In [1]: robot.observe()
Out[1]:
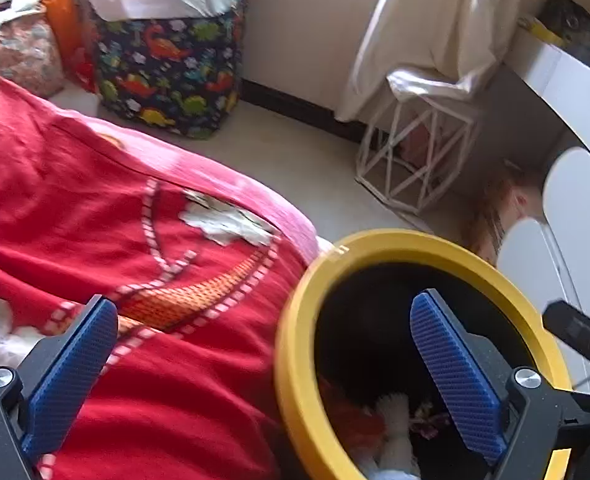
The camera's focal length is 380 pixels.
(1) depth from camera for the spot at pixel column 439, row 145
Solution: About 116.6 centimetres.
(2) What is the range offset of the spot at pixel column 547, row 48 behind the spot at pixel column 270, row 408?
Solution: About 54.6 centimetres.
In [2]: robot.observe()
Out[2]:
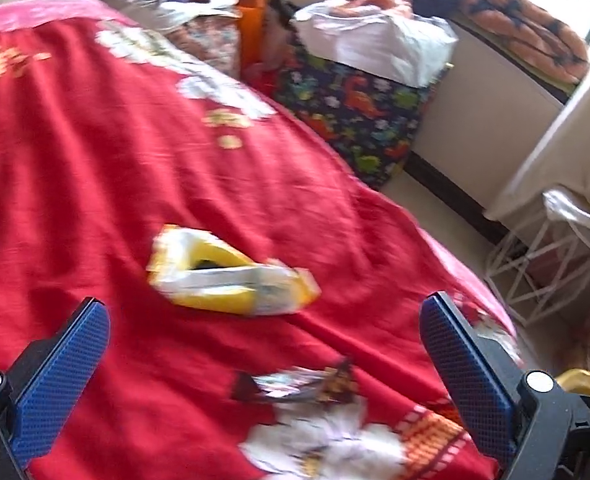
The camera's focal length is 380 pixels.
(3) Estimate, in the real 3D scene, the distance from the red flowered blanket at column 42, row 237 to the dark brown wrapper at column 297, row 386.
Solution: About 17.5 centimetres.
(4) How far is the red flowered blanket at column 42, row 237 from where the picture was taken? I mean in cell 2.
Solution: About 19.5 centimetres.
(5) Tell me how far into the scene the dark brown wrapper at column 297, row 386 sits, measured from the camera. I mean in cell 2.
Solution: About 20.7 centimetres.
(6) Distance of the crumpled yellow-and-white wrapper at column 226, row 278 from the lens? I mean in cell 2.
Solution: About 22.3 centimetres.
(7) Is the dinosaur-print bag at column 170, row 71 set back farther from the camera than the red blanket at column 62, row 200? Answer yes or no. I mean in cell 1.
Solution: Yes.
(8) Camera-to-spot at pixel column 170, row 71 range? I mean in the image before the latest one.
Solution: About 100.1 centimetres.
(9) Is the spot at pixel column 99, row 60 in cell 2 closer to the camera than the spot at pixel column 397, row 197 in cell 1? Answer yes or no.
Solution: Yes.
